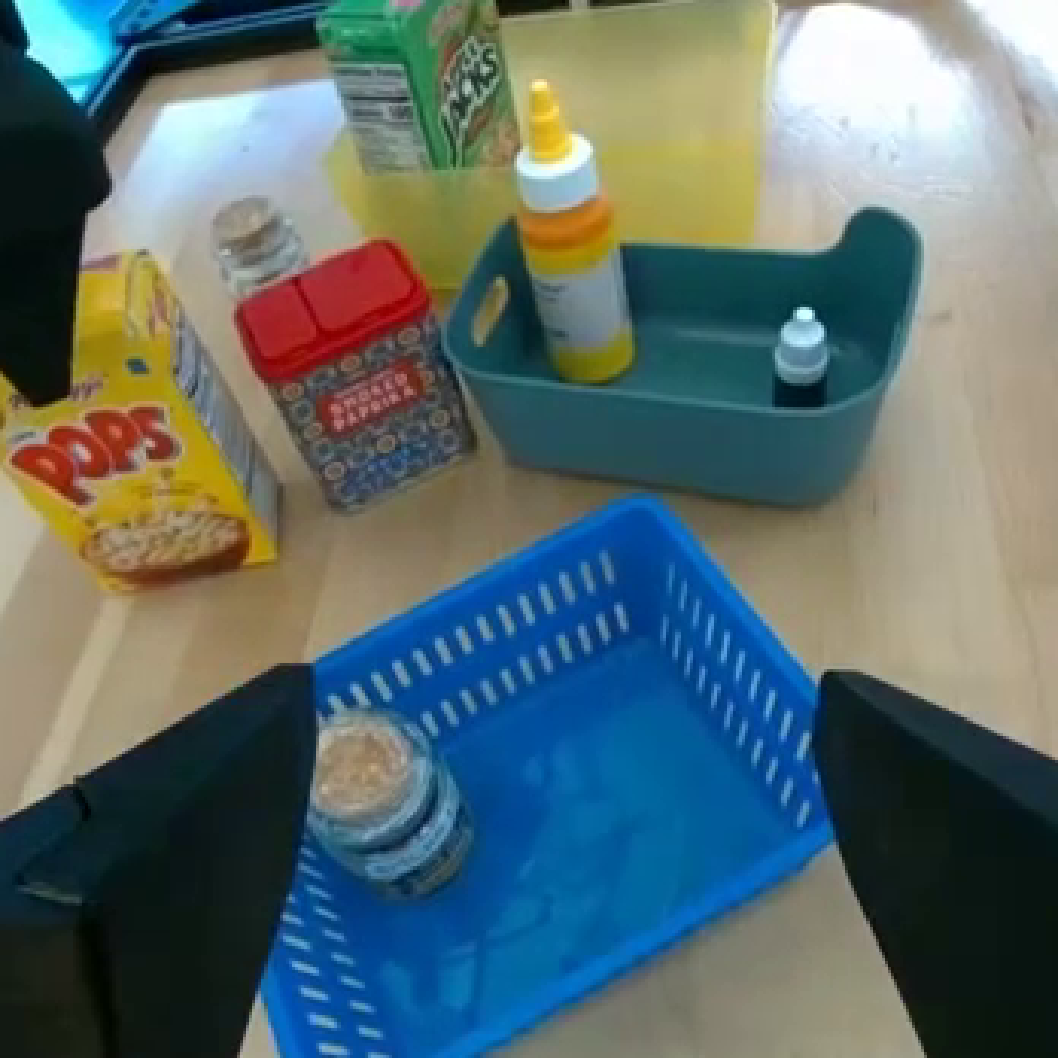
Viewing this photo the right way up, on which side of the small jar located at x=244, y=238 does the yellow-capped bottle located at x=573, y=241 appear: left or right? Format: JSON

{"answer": "right"}

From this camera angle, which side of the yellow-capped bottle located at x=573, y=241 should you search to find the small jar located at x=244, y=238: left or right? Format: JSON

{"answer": "left"}

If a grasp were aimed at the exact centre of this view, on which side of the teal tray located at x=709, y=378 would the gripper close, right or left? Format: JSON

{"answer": "left"}

